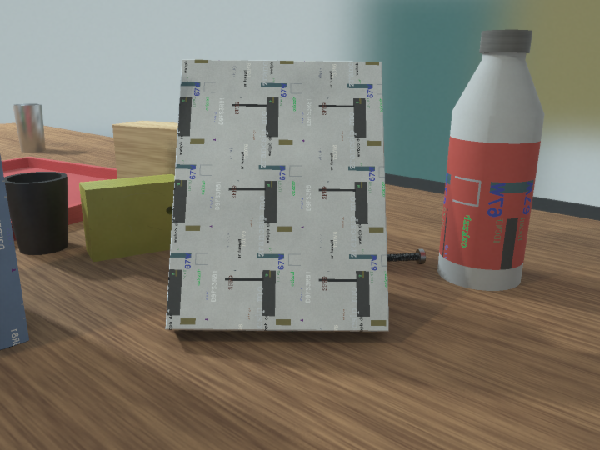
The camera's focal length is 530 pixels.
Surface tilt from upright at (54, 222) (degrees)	6 degrees
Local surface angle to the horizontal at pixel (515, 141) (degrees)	89 degrees
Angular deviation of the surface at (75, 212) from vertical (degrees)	0 degrees
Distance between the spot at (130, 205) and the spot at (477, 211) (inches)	9.8 in
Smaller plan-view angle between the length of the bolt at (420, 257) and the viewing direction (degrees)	81 degrees
